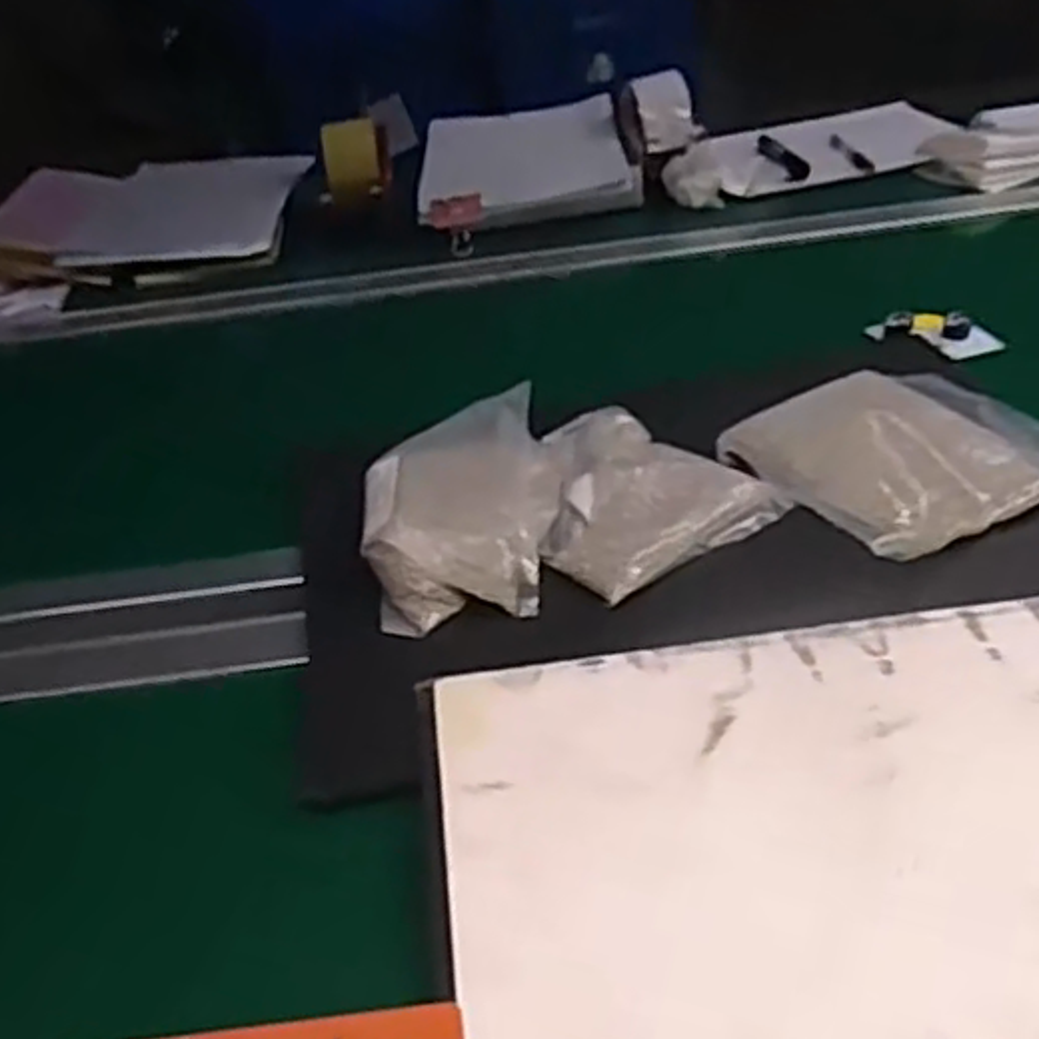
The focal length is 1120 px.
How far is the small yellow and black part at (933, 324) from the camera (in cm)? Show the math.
Opposite edges: (882, 324), (973, 327)
True span ≈ 7.2 cm
Span in pixels = √((973 - 882)² + (327 - 324)²) = 91 px
Depth = focal length · true span / span in pixels = 1120 · 7.2 / 91 = 88.6 cm
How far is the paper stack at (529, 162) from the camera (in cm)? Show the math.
Opposite edges: (416, 207), (641, 172)
True span ≈ 24.0 cm
Span in pixels = √((641 - 416)² + (207 - 172)²) = 228 px
Depth = focal length · true span / span in pixels = 1120 · 24.0 / 228 = 117.9 cm
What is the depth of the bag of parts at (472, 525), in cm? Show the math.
Opposite edges: (526, 381), (524, 618)
True span ≈ 14.7 cm
Span in pixels = √((526 - 524)² + (618 - 381)²) = 237 px
Depth = focal length · true span / span in pixels = 1120 · 14.7 / 237 = 69.5 cm
